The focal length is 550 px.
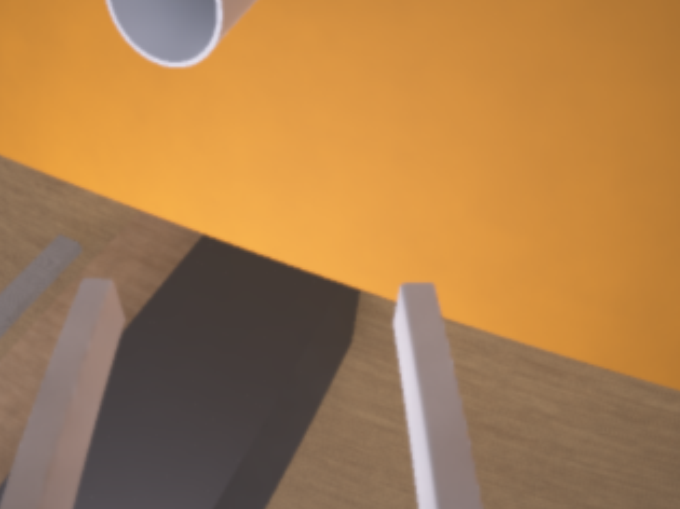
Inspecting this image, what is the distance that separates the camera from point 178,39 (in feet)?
1.003

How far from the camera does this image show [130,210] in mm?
2007

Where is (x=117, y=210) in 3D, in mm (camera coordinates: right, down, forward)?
(-870, -165, 2045)

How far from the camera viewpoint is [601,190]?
0.338 m

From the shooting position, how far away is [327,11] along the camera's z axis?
0.327 metres

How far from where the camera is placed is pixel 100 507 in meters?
0.989

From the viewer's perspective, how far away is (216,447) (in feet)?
3.674

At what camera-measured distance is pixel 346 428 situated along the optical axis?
250.2 centimetres

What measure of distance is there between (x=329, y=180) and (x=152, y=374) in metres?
0.974

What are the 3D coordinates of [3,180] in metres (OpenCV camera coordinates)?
(-1.612, -0.332, 2.299)

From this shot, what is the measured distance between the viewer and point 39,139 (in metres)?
0.540

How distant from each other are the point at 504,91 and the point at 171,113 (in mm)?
271

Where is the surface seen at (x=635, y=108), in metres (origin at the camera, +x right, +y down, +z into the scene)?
(0.179, -0.083, 0.292)

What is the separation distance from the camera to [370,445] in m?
2.537
